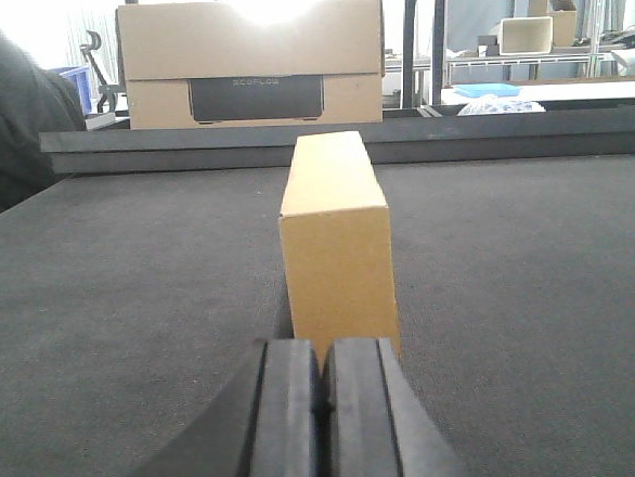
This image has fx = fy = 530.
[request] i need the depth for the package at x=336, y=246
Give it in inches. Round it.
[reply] Depth: 10 in.
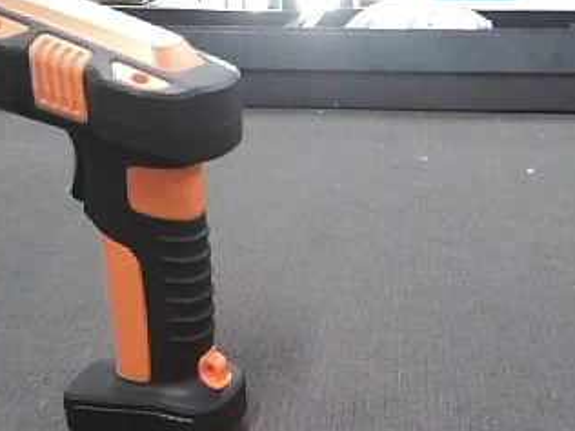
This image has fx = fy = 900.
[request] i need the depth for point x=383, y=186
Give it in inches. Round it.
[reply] Depth: 28 in.
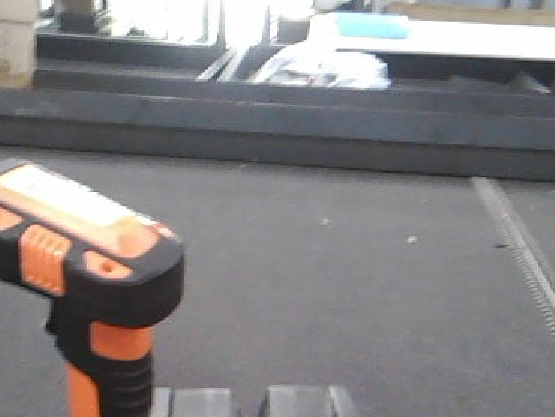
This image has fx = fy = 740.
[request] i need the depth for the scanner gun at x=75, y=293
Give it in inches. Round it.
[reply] Depth: 13 in.
